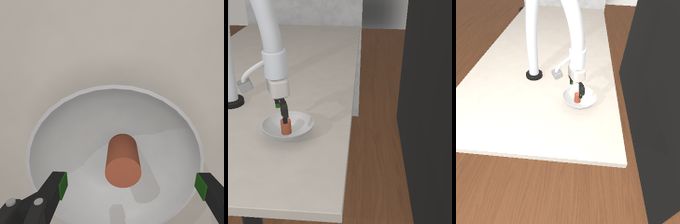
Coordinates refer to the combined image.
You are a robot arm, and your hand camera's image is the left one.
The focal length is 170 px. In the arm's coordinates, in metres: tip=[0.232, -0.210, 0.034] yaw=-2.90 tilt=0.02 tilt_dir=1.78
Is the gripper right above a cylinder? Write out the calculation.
Cylinder: at (122, 161)
Going straight down, the gripper lands at: (130, 163)
Offset right in the picture ≈ -0.006 m
Offset up in the picture ≈ 0.001 m
Picture right, in the arm's axes = (cos(yaw), sin(yaw)) = (cos(-2.90), sin(-2.90)) = (-0.971, -0.239)
Picture up, in the arm's axes = (-sin(yaw), cos(yaw)) = (0.239, -0.971)
Move = offset right × picture right + offset up × picture up = -0.006 × (-0.971, -0.239) + 0.001 × (0.239, -0.971) = (0.006, 0.000) m
Target = tip + move = (0.232, -0.210) + (0.006, 0.000) = (0.238, -0.210) m
Distance to move = √(0.006² + 0.000²) = 0.006 m
Lined up (within 0.02 m)? 0.006 < 0.02, so yes
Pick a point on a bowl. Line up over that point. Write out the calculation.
Bowl: at (84, 152)
Going straight down, the gripper lands at: (130, 163)
Offset right in the picture ≈ -0.047 m
Offset up in the picture ≈ -0.017 m (measured in the arm's xy plane; from this camera angle, the point appears above the landing spot)
Picture right, in the arm's axes = (cos(yaw), sin(yaw)) = (cos(-2.90), sin(-2.90)) = (-0.971, -0.239)
Picture up, in the arm's axes = (-sin(yaw), cos(yaw)) = (0.239, -0.971)
Move = offset right × picture right + offset up × picture up = -0.047 × (-0.971, -0.239) + (-0.017) × (0.239, -0.971) = (0.042, 0.028) m
Target = tip + move = (0.232, -0.210) + (0.042, 0.028) = (0.274, -0.182) m
Distance to move = √(0.042² + 0.028²) = 0.050 m
Lined up before the move (within 0.02 m)? 0.050 ≥ 0.02, so no
